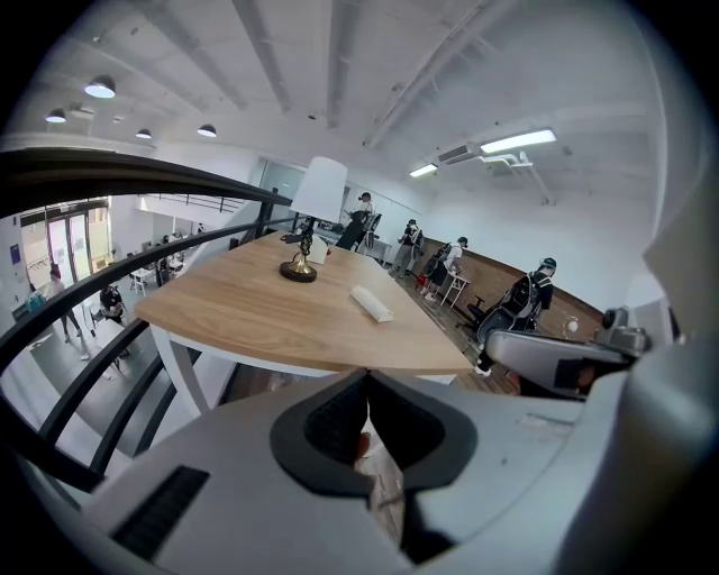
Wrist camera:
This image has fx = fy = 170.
How far is point (464,219) to point (276,142)?
A: 5.82 m B: 8.62 m
Answer: A: 5.82 m
Point (276,142) — depth?
A: 6.80 m B: 3.84 m
Answer: B: 3.84 m
Looking from the camera, how much further away is point (391,175) than point (491,274)?
A: 0.91 m B: 1.83 m
Answer: B: 1.83 m
How much distance separates the camera from point (316,138)?
A: 4.06 m B: 2.57 m
Answer: A: 4.06 m
Of point (208,237) and point (417,209), which has the smaller depth?
A: point (208,237) B: point (417,209)
Answer: A: point (208,237)
